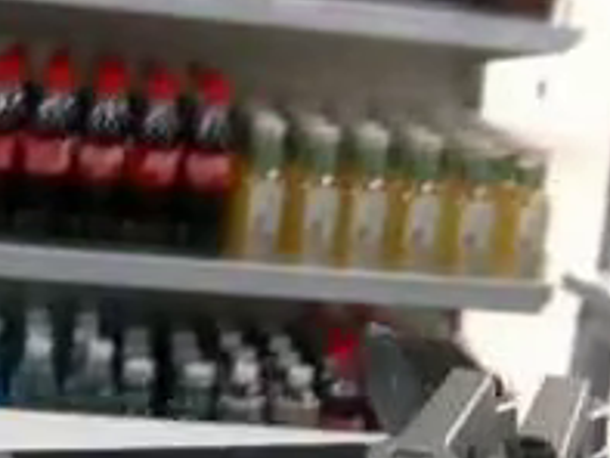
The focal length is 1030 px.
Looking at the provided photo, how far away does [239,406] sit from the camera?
137.7 cm

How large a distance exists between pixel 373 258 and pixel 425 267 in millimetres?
75

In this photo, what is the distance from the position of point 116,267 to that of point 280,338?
1.070 feet

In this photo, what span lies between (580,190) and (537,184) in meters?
0.501

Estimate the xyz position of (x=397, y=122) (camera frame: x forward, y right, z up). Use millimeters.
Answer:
(1492, 126, 153)

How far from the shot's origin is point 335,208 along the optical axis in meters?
1.389

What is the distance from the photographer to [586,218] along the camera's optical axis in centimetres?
191.1

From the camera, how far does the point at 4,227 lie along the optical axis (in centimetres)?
129.8

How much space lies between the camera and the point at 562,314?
1.986 meters

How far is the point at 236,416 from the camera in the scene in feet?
4.531

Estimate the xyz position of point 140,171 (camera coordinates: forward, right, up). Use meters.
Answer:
(1.312, -0.214, 0.074)

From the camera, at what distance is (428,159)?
140.4 centimetres

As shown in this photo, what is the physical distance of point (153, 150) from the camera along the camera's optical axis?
1.315m

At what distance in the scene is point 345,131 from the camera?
55.68 inches

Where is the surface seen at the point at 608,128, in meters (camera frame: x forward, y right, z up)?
(1.917, 0.526, 0.183)
